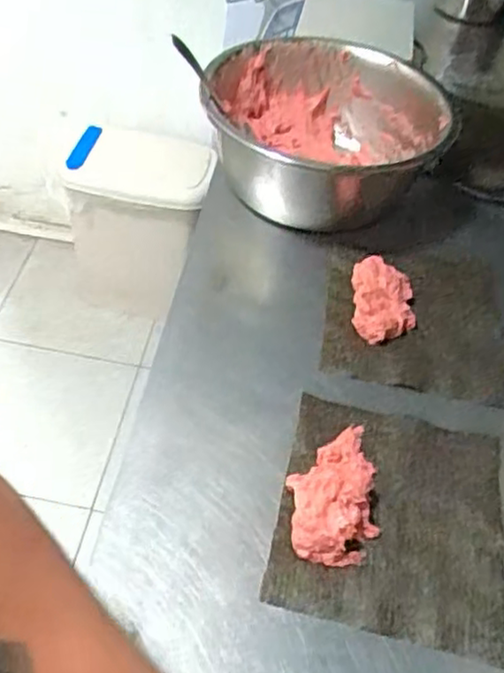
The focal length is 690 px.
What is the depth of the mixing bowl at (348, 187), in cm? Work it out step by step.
Opposite edges: (209, 122), (461, 122)
True span ≈ 30.6 cm
Apparent span = 461 − 209 = 252 px
Distance from the camera = focal length × true span / apparent span = 690 × 30.6 / 252 = 83.8 cm
